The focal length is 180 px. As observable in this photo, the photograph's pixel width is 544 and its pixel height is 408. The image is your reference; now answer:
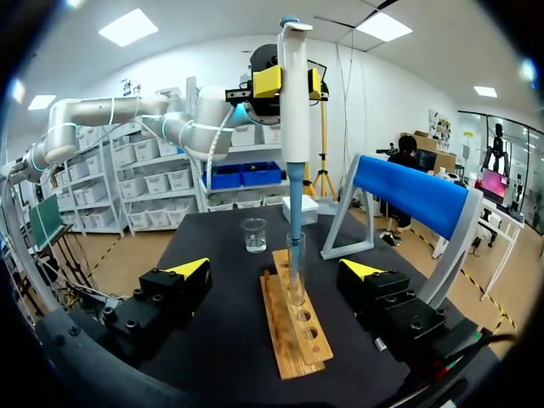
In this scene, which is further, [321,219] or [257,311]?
[321,219]

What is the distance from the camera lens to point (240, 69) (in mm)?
1910

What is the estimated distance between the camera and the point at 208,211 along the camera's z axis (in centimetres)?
199.6

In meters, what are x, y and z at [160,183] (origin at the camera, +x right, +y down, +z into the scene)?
(-1.357, -0.187, 1.793)

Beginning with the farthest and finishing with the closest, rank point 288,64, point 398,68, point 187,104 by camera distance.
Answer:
point 398,68, point 187,104, point 288,64

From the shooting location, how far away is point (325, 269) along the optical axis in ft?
1.338

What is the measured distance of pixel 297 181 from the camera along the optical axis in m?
0.157

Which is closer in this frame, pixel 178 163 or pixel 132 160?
pixel 132 160

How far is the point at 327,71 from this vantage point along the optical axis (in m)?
2.072

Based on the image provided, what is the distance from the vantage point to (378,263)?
39.4 cm

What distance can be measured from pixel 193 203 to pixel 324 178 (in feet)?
5.378

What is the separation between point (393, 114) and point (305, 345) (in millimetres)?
3515

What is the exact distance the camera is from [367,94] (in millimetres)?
2263

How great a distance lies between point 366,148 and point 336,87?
3.530 ft

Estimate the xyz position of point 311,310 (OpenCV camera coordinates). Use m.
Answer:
(0.051, 0.158, 0.215)

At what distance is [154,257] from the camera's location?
59.86 inches

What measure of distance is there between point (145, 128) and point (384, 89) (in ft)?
11.083
